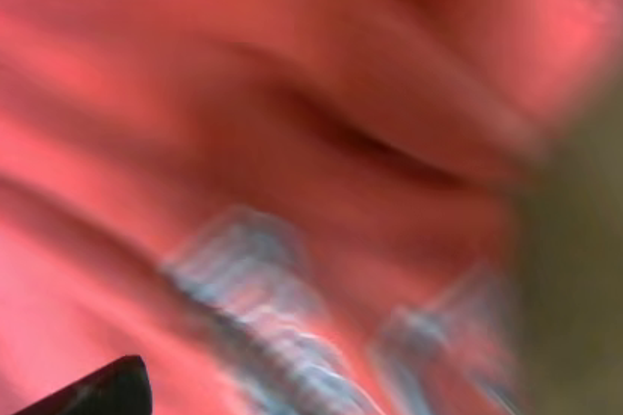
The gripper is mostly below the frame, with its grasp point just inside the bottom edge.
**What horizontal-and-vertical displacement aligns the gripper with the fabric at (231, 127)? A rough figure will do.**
6 cm to the left, then 2 cm up.

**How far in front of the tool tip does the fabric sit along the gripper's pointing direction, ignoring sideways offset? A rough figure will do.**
12 cm.

